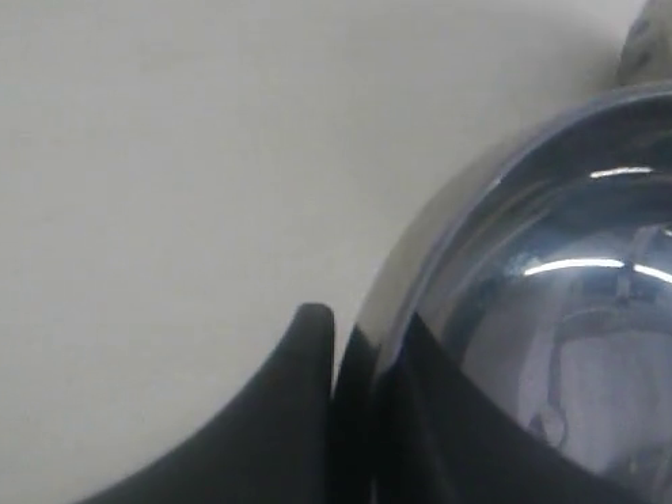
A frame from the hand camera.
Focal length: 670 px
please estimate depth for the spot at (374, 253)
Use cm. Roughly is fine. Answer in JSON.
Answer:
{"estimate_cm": 24}
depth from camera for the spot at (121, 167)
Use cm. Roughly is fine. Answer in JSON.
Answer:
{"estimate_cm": 21}
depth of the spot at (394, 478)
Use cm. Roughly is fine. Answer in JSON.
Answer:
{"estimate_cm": 9}
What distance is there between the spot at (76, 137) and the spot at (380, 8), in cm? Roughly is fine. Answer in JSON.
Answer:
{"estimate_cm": 14}
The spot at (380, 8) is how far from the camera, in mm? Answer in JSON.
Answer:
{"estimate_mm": 276}
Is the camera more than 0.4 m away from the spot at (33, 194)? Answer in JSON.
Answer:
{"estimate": false}
